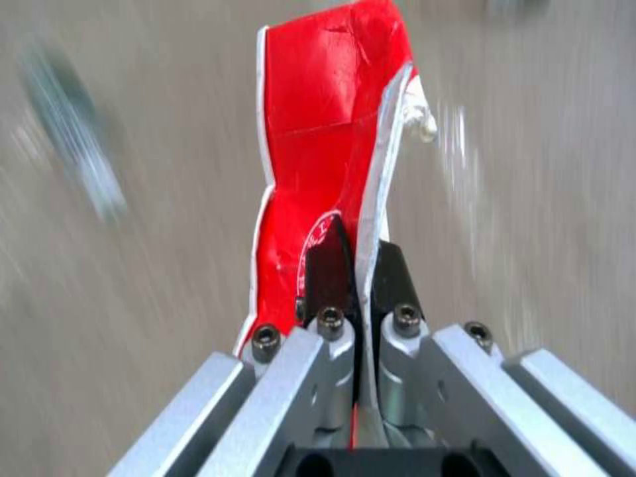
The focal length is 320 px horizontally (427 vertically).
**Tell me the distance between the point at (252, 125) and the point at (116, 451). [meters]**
about 0.307 m

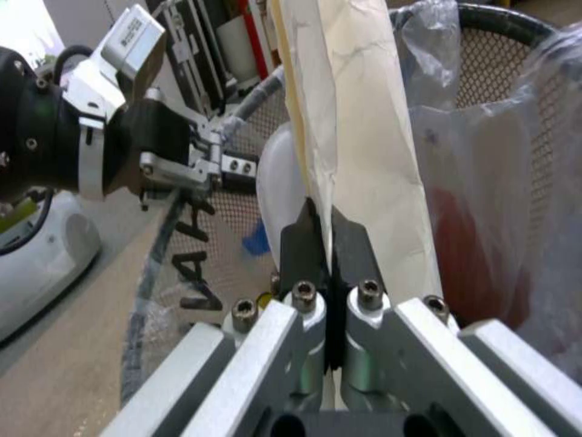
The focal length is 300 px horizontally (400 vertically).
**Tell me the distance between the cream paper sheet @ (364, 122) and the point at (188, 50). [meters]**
about 2.312 m

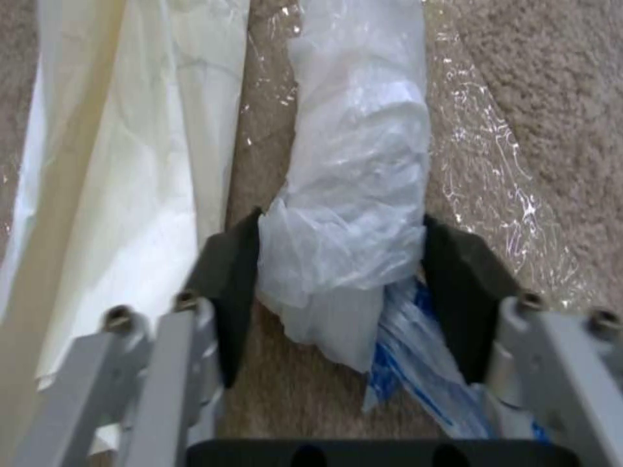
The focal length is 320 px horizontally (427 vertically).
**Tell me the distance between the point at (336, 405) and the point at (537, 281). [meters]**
about 0.089 m

